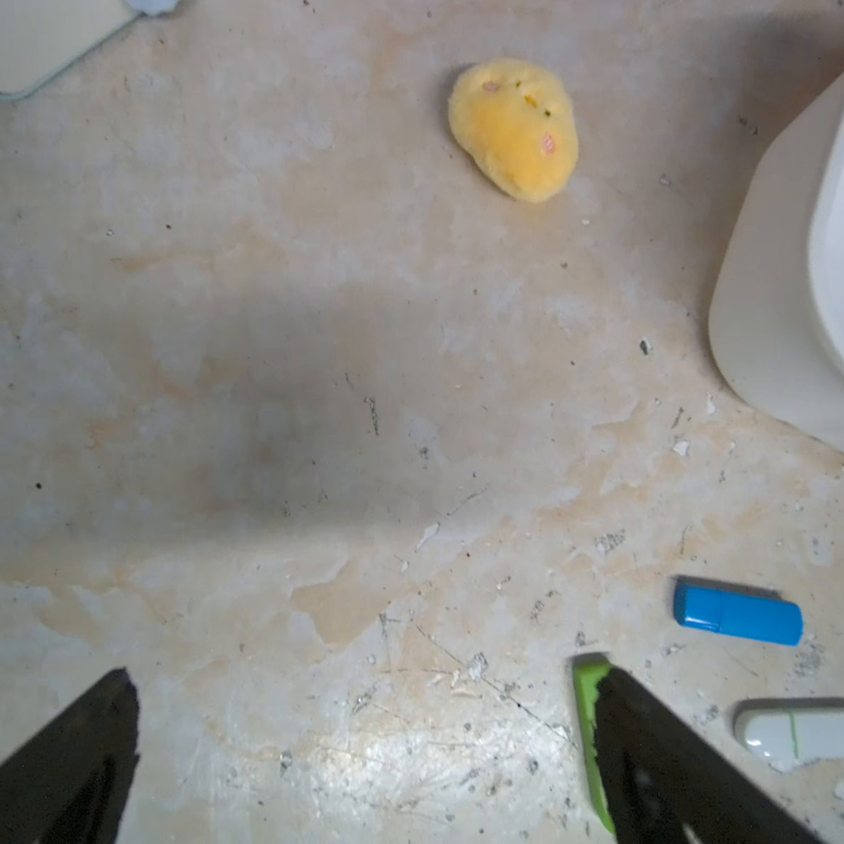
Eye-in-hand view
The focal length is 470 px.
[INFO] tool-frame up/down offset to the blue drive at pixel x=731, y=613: 7 centimeters down
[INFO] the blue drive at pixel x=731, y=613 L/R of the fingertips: Right
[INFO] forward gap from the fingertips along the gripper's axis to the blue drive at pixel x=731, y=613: 8 centimeters
